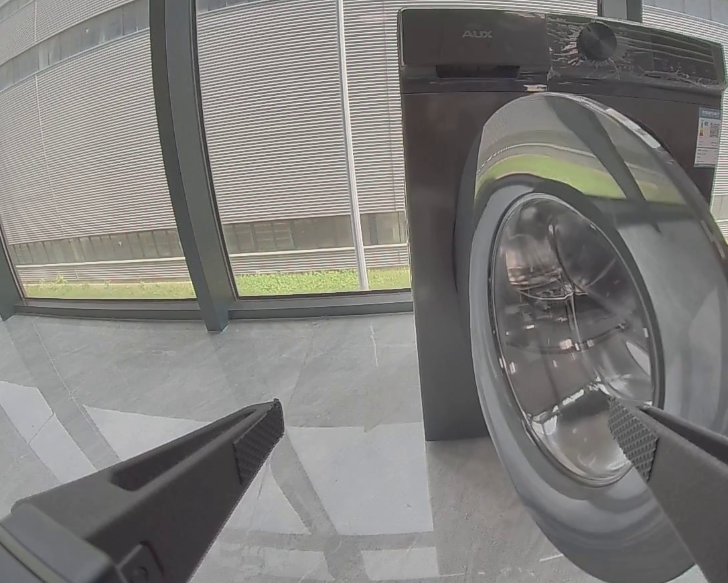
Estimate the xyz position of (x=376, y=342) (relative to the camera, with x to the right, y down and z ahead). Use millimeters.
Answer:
(39, 168, 1154)

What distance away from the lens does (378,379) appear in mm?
993

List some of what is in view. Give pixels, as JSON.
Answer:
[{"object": "door", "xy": [601, 318]}]

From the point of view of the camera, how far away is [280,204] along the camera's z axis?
1.221 meters

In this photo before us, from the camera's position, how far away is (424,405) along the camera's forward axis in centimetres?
69.5

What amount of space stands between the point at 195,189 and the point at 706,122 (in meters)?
1.394

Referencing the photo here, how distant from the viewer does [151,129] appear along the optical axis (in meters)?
1.128

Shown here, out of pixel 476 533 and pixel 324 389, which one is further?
pixel 324 389

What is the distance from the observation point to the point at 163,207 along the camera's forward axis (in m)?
1.269

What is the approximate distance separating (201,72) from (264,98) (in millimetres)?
262

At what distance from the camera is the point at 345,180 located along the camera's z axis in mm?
1154

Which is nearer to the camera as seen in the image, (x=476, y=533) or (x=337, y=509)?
(x=476, y=533)

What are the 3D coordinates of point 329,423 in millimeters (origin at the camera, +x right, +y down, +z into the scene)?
(-91, 328, 871)

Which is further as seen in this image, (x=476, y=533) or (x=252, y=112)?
(x=252, y=112)

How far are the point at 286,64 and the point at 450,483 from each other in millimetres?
1245

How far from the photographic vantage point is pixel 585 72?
36.4 centimetres

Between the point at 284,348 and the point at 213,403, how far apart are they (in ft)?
0.976

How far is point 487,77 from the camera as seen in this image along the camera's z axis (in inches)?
15.64
